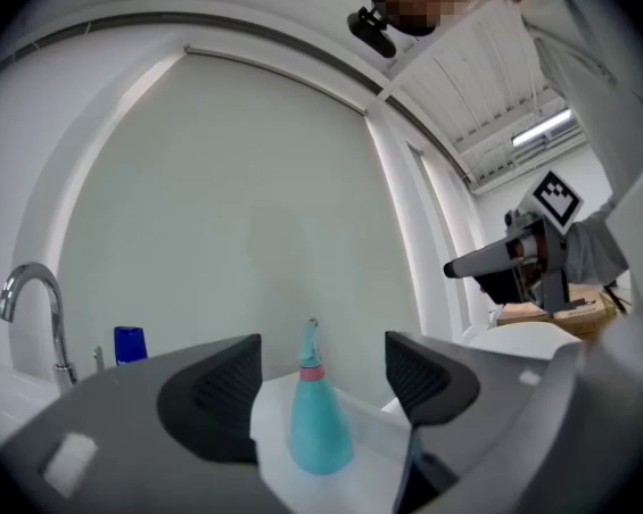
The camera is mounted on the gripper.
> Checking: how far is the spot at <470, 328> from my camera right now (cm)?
117.3
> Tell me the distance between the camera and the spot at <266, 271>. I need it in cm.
50.5
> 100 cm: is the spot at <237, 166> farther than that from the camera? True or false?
false
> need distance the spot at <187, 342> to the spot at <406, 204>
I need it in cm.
121.5
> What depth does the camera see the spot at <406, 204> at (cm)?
98.4
